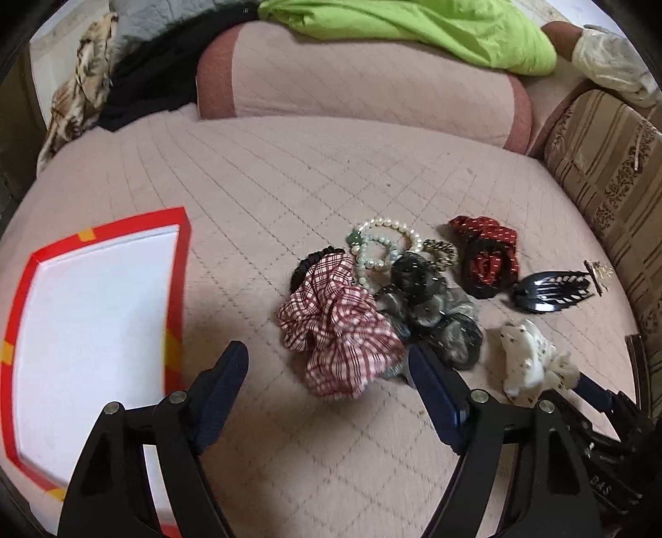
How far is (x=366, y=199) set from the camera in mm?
266

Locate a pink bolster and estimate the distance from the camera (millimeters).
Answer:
[355,79], 367 millimeters

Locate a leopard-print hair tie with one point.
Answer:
[440,250]

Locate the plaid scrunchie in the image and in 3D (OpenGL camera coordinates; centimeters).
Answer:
(338,327), at (0.5, -2.5, -12.8)

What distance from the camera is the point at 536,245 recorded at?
0.852 feet

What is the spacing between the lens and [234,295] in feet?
0.627

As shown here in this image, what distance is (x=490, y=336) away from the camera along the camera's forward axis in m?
0.189

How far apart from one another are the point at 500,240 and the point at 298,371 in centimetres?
22.6

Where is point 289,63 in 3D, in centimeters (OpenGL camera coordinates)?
(-7.4, 39.2, -34.0)

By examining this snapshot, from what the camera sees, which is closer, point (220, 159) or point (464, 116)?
point (220, 159)

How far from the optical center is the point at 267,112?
41.0cm

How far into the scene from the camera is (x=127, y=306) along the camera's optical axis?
164mm

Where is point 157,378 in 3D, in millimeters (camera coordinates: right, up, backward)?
(-121, -71, -139)

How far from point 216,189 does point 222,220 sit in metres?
0.055

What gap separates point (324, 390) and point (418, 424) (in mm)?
77

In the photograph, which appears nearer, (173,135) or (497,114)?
(173,135)

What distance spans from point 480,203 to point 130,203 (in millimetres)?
458

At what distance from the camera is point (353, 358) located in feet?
0.388

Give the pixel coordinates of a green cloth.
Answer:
(413, 30)

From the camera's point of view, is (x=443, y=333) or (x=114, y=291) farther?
(x=114, y=291)

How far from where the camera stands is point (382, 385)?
6.44 inches
